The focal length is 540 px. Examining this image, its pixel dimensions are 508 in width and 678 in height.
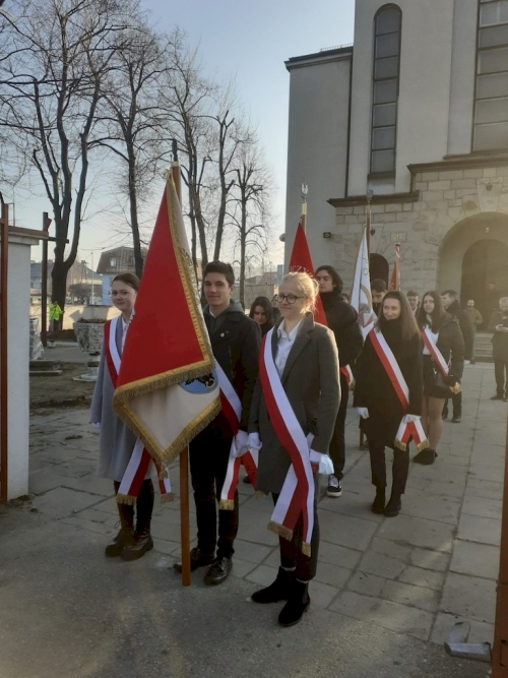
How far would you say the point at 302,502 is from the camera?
290 centimetres

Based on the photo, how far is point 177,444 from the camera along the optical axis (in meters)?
3.21

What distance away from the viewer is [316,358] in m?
2.99

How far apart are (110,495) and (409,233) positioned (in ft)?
46.4

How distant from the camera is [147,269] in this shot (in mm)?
3271

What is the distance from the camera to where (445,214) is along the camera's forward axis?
16.2 m

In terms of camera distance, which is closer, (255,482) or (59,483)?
(255,482)

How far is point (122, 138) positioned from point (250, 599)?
2236cm

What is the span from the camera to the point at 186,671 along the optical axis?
252 centimetres

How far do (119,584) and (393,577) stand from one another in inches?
68.1

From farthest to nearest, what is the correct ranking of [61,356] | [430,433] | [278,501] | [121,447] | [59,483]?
[61,356], [430,433], [59,483], [121,447], [278,501]

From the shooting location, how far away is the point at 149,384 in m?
3.14

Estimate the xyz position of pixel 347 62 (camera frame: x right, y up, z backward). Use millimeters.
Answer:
(3206, 9426, -18266)

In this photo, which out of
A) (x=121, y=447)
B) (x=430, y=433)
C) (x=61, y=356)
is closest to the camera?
(x=121, y=447)

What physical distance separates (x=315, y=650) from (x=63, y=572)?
66.5 inches

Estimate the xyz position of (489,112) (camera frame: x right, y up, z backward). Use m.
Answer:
(7.11, 6.85, -16.19)

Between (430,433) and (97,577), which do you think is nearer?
(97,577)

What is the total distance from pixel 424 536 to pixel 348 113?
16.9 meters

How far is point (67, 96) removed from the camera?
33.5 ft

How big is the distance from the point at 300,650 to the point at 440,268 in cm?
1626

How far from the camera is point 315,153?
61.3ft

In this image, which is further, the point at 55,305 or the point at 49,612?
the point at 55,305

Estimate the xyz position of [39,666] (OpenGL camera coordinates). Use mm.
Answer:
(-1027, -1563, -2559)
